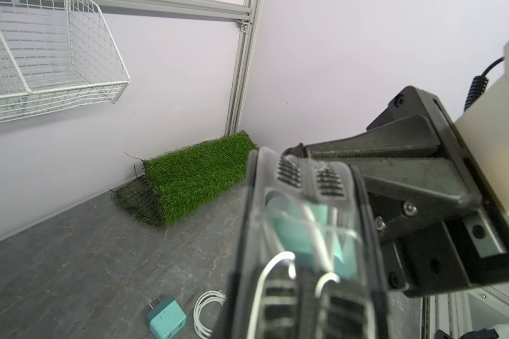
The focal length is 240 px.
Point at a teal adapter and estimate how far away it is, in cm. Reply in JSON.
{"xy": [165, 320], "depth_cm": 36.6}
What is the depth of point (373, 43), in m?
0.608
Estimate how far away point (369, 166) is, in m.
0.092
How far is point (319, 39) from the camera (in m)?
0.669
